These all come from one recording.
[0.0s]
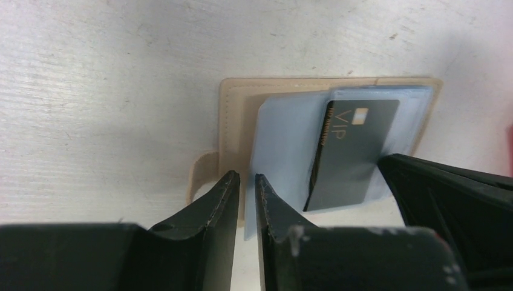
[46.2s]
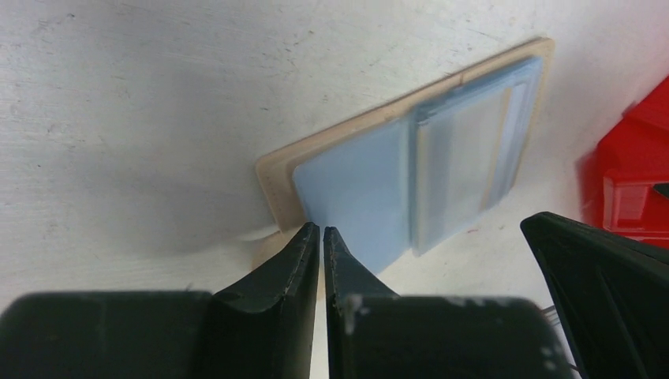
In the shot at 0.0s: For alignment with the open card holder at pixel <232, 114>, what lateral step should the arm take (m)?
Approximately 0.007 meters to the left.
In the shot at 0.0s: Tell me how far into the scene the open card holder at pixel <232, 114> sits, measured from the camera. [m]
About 0.143 meters.
